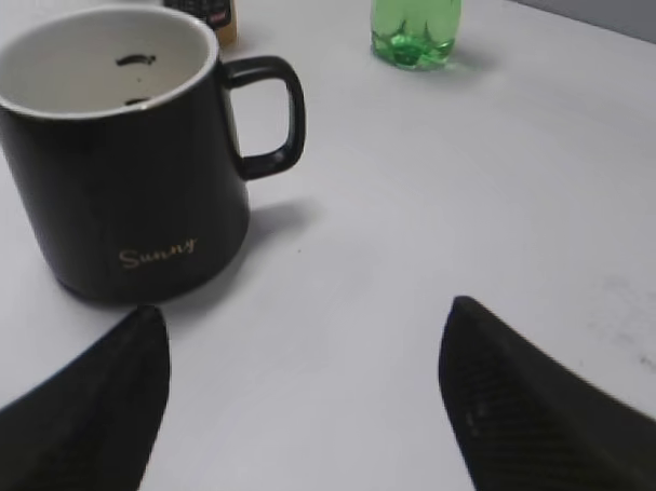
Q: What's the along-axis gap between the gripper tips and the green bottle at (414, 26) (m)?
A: 0.275 m
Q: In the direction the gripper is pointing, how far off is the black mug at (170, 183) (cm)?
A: 8.7 cm
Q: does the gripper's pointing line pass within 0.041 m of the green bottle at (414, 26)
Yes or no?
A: no
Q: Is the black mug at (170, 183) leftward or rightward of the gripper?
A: left
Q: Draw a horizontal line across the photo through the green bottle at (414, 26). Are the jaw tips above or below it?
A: below
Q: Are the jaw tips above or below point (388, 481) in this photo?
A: above
